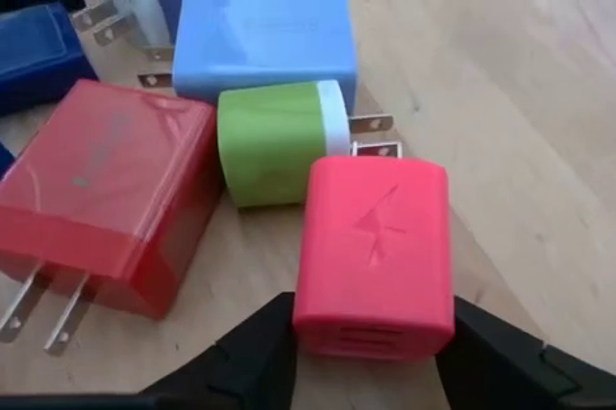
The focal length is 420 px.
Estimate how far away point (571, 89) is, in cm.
16.0
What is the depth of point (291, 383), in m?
0.091
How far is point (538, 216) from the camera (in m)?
0.132
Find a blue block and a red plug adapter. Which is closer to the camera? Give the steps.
Blue block: at (252, 43), depth: about 12.6 cm
Red plug adapter: at (87, 225), depth: about 9.5 cm
Depths: 9.5 < 12.6
Closer: red plug adapter
